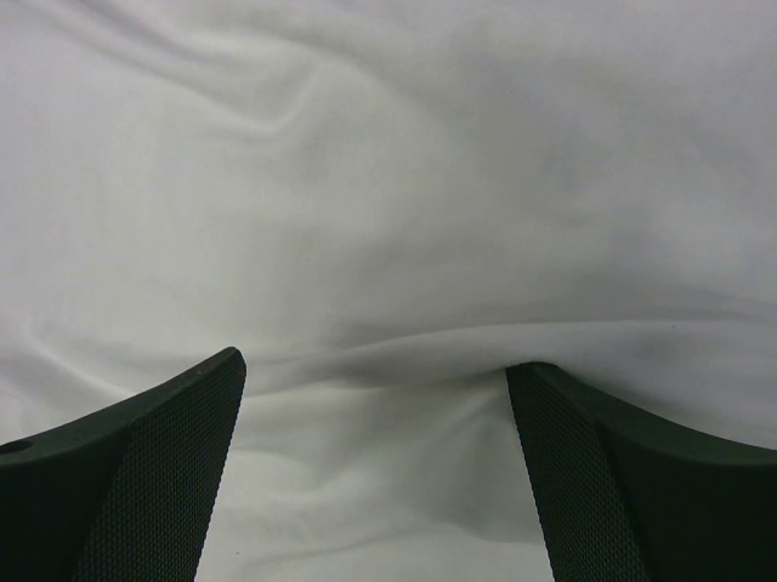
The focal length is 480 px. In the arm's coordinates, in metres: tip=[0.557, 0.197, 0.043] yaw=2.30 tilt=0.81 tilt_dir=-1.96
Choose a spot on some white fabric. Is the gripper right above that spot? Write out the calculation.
White fabric: at (403, 199)
Going straight down, the gripper lands at: (398, 341)
Gap right in the image ~ 0.004 m
Gap up in the image ~ 0.048 m
Image right, in the arm's axes = (cos(yaw), sin(yaw)) = (cos(2.30), sin(2.30)) = (-0.666, 0.746)
Image up, in the arm's axes = (-sin(yaw), cos(yaw)) = (-0.746, -0.666)
Move = gap right * image right + gap up * image up = 0.004 * (-0.666, 0.746) + 0.048 * (-0.746, -0.666) = (-0.038, -0.029) m
Goal = tip + move = (0.557, 0.197) + (-0.038, -0.029) = (0.519, 0.168) m
Distance to move = sqrt((-0.038)**2 + (-0.029)**2) = 0.048 m
Lined up (within 0.02 m)? 0.048 >= 0.02, so no
